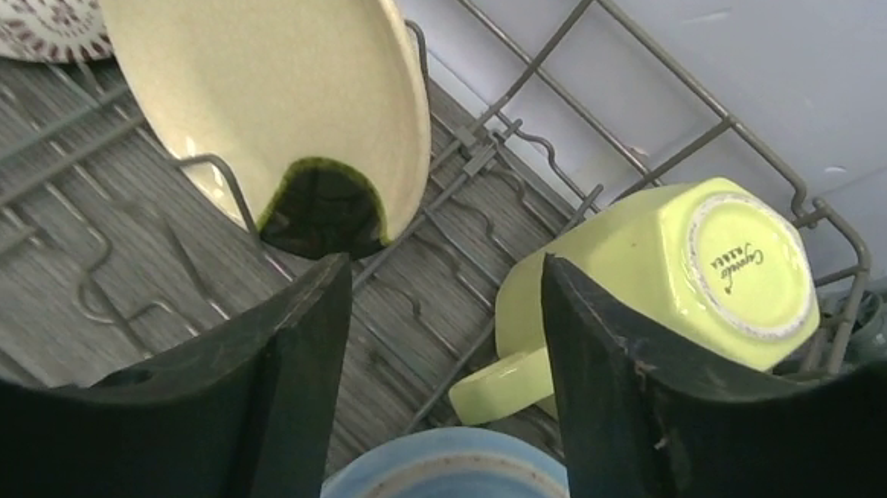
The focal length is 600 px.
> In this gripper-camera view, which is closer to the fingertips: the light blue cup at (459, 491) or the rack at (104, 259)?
The light blue cup.
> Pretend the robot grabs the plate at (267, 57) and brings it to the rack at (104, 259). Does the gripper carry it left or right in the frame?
Left.
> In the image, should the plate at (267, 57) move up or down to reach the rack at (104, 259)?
Down.
